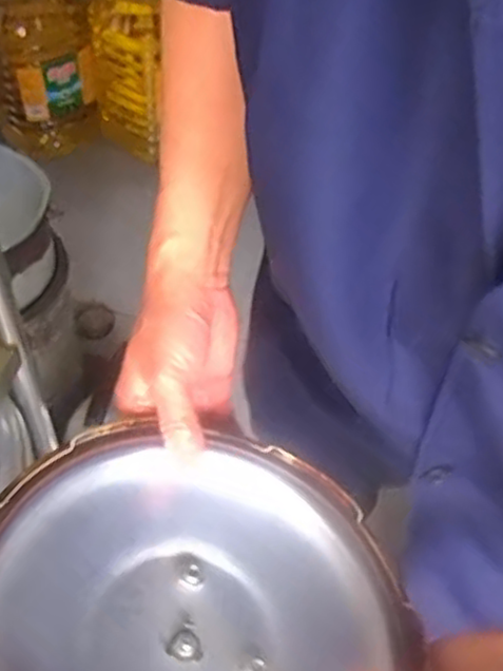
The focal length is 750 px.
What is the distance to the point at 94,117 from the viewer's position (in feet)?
6.156

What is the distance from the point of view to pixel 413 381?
397 mm

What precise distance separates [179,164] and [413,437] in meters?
0.222

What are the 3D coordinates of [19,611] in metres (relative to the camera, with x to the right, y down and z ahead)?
(-0.126, 0.150, 0.400)

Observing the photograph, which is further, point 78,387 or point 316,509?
point 78,387

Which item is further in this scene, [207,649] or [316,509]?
[316,509]

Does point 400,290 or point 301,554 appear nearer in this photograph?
point 400,290

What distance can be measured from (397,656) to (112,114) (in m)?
1.690

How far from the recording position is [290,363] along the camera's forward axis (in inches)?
20.82

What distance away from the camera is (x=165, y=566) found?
468 mm

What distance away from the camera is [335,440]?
1.764 ft

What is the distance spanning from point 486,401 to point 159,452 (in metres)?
0.218

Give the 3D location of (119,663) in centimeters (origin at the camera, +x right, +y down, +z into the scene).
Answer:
(-7.4, 18.5, 41.4)

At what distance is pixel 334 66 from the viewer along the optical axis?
27.0 centimetres

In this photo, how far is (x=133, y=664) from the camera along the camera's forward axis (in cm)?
41.7

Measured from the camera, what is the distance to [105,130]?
1.911 meters

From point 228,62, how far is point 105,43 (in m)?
1.469

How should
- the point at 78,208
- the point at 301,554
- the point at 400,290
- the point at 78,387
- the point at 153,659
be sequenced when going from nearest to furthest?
the point at 400,290, the point at 153,659, the point at 301,554, the point at 78,387, the point at 78,208

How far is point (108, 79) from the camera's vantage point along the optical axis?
1842mm

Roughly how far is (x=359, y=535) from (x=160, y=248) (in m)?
0.227

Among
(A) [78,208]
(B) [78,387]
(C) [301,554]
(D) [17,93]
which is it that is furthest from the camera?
(A) [78,208]

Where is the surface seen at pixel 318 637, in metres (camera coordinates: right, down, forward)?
(0.041, 0.185, 0.454)

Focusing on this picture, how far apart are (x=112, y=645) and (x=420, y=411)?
0.219m
